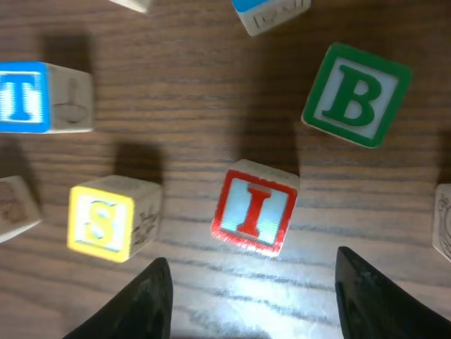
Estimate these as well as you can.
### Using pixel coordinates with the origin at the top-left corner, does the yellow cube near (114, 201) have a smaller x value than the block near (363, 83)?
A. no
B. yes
B

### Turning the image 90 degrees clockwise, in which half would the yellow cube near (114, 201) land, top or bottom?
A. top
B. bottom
A

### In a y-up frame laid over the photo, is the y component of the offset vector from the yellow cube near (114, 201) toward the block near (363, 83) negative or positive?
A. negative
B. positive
B

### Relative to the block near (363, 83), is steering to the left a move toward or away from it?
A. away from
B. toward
A

